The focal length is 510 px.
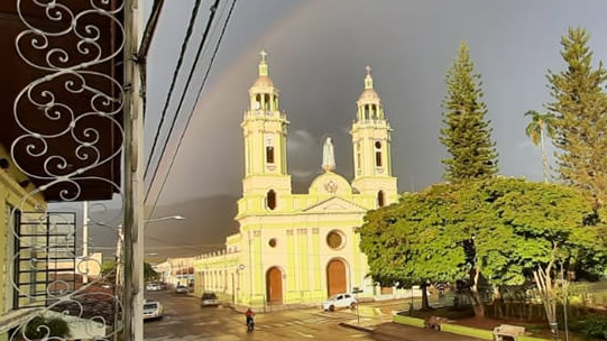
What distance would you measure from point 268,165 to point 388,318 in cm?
1992

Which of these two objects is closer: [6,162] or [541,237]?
[6,162]

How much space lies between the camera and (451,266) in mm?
23465

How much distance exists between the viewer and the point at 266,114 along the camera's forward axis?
154ft

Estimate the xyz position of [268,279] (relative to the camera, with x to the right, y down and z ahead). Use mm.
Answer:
(-2941, 9553, 43496)

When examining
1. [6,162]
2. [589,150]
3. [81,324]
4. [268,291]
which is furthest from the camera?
[268,291]

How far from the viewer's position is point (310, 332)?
1058 inches

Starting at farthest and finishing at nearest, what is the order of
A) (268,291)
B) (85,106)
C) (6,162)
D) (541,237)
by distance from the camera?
(268,291) → (541,237) → (6,162) → (85,106)

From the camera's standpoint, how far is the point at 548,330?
20898mm

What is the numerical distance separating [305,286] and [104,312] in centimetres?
3348

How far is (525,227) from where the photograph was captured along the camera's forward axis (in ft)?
70.7

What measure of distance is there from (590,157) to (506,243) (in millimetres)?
8672

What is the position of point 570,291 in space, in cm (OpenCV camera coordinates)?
(1578, 715, 2904)

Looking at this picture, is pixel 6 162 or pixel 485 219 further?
pixel 485 219

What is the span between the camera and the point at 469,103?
34.7 metres

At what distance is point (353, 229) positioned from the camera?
45428mm

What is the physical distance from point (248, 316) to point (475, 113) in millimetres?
20192

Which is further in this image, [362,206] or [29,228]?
[362,206]

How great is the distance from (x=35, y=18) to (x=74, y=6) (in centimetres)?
39

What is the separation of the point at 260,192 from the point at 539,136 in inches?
945

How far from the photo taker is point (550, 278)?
22.7 metres

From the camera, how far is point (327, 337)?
985 inches

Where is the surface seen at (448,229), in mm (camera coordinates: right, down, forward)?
(6933, 2853, 23828)
